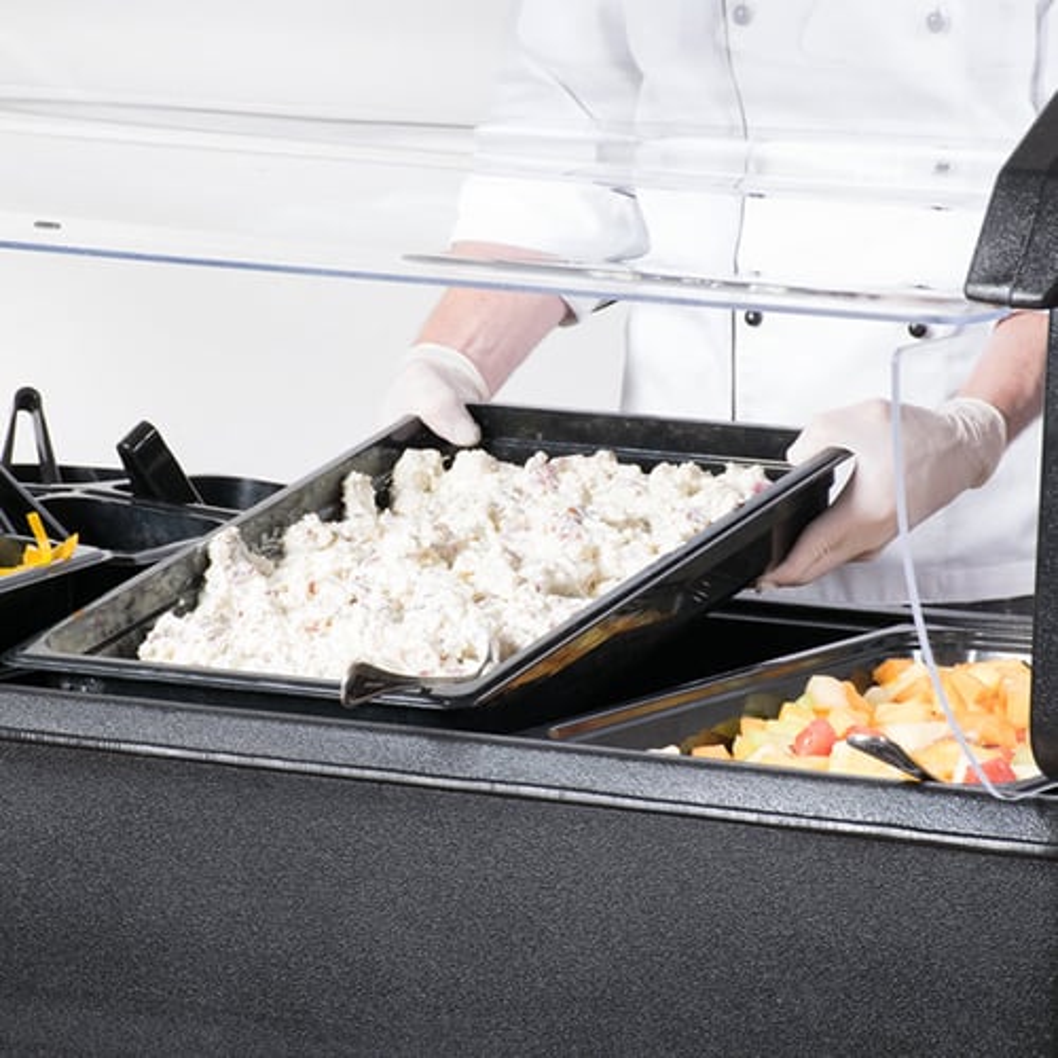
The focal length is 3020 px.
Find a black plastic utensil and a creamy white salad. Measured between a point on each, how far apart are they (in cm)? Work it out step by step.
Black plastic utensil: pixel (155, 468), depth ≈ 220.4 cm
Creamy white salad: pixel (441, 563), depth ≈ 193.6 cm
Offset across the image ≈ 22.6 cm
Depth offset = 220.4 − 193.6 = 26.8 cm
Distance = √(offset across the image² + depth offset²) = √(22.6² + 26.8²) = 35.1 cm
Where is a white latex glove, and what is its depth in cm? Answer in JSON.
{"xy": [872, 481], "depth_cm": 203.1}
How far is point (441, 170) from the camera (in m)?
1.791
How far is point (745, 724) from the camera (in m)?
1.834
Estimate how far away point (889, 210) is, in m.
1.707
